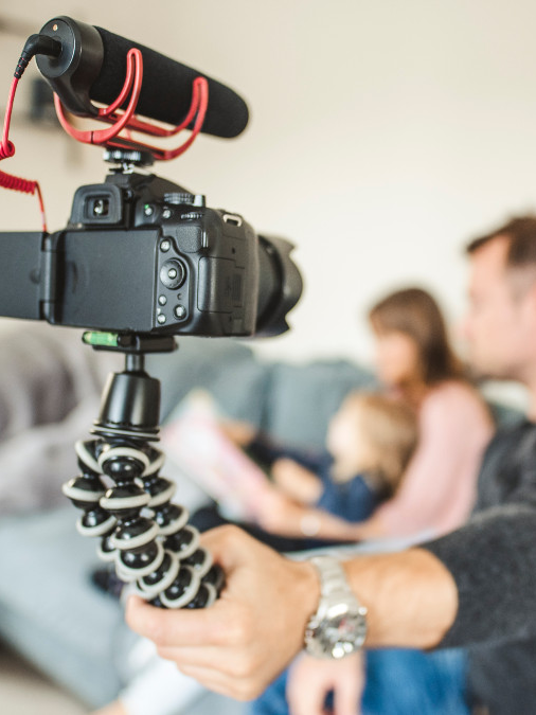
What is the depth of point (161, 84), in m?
0.39
